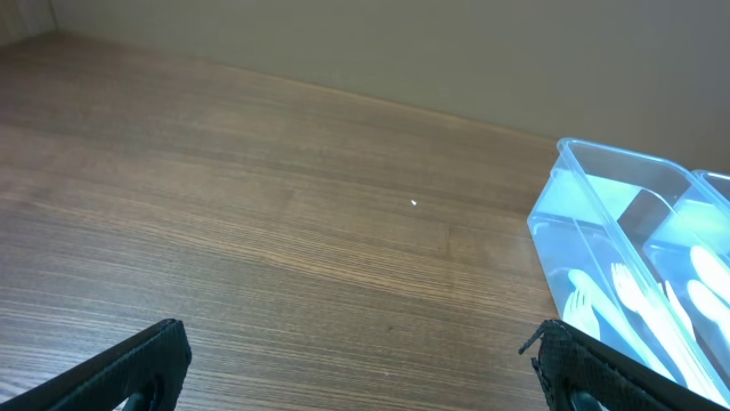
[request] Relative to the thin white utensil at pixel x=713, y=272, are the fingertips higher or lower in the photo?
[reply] lower
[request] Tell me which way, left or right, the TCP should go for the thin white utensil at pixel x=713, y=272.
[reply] right
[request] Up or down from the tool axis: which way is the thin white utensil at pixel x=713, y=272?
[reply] down
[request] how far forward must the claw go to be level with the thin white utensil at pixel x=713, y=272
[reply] 7.6 inches
